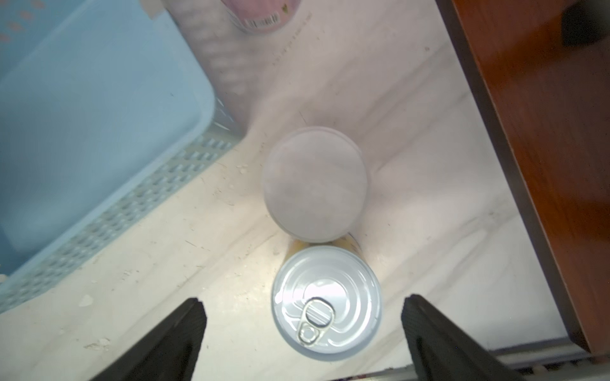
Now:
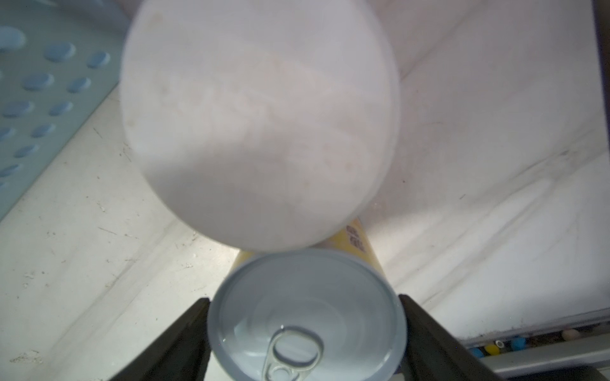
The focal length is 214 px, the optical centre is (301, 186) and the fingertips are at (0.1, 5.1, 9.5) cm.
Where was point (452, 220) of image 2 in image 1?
[423, 254]
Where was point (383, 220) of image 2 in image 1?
[377, 251]
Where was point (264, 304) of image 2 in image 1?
[303, 282]
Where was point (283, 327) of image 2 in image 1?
[312, 298]
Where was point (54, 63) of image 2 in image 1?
[203, 147]
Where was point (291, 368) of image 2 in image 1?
[315, 328]
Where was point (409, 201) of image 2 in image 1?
[393, 238]
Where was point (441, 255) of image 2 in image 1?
[419, 280]
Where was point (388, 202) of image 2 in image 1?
[379, 237]
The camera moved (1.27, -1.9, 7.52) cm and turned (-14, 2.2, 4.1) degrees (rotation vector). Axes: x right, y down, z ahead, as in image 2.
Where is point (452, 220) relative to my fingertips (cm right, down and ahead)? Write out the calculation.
Match in image 1: (423, 254)
Lens distortion: small
Corrected for the turn = (423, 254) rotated by (14, -2.2, -4.1) degrees = (410, 191)
Disparity in x = 410 - 452 = -42 px
Pixels from centre = 410 - 301 = 109 px
Depth = (focal length * move right - pixels from centre * move ahead) / disparity = (214 * 1.27 - 109 * 7.52) / (-42) = (271.78 - 819.68) / (-42) = -547.9 / (-42) = 13.0 cm
Right of the camera ≈ 9.2 cm
Down from the camera ≈ 1.9 cm
From the fingertips = (right, down, depth) - fingertips = (9.2, 1.9, 13.0) - (0.1, 5.1, 9.5) = (9.1, -3.2, 3.5) cm
Would the fingertips close on that exact spot? no
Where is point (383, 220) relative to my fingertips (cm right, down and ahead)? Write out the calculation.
Match in image 1: (377, 251)
Lens distortion: small, but non-square pixels can throw off triangulation
Depth ≈ 13.5 cm
Right of the camera = (x - centre x) * depth / focal length = (383 - 301) * 13.5 / 214 = 5.2 cm
Down from the camera = (y - centre y) * depth / focal length = (220 - 186) * 13.5 / 214 = 2.1 cm
From the fingertips = (right, down, depth) - fingertips = (5.2, 2.1, 13.5) - (0.1, 5.1, 9.5) = (5.1, -3.0, 4.0) cm
Would the fingertips close on that exact spot? no
